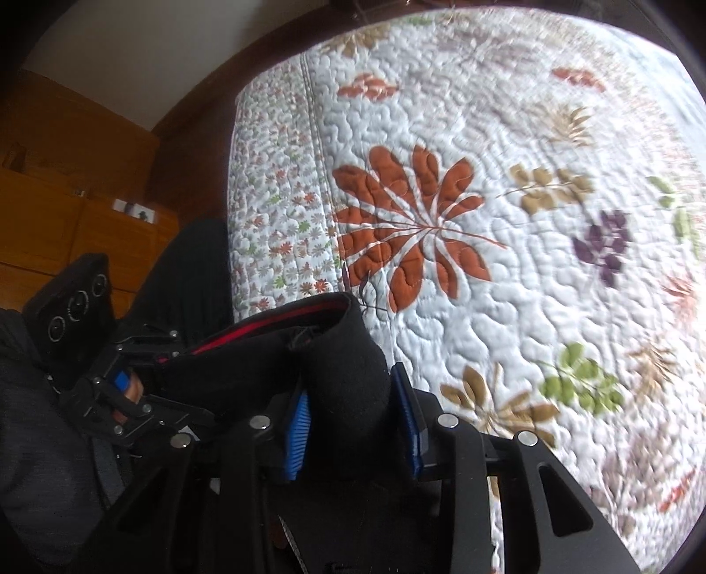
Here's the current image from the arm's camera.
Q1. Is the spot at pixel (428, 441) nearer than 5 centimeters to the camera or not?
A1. no

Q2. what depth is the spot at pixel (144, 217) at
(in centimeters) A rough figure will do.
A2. Estimated at 102 centimeters.

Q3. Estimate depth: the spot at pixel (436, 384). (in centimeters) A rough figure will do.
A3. 21 centimeters from the camera.

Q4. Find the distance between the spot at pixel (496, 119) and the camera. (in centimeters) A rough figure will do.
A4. It's 22 centimeters away.

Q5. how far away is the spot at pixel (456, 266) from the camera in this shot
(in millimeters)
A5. Roughly 217 millimeters.

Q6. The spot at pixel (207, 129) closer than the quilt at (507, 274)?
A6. no

